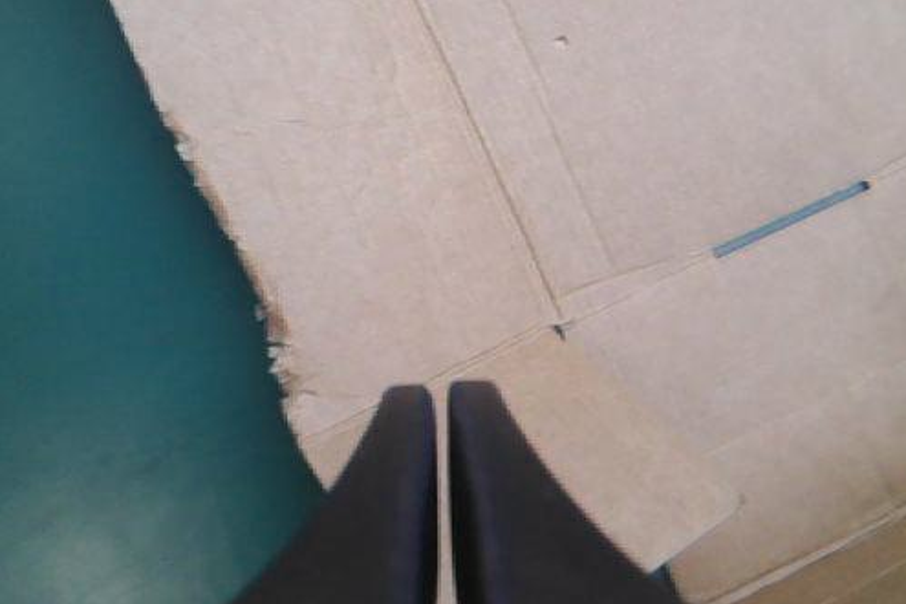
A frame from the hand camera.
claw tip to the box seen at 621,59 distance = 231 millimetres
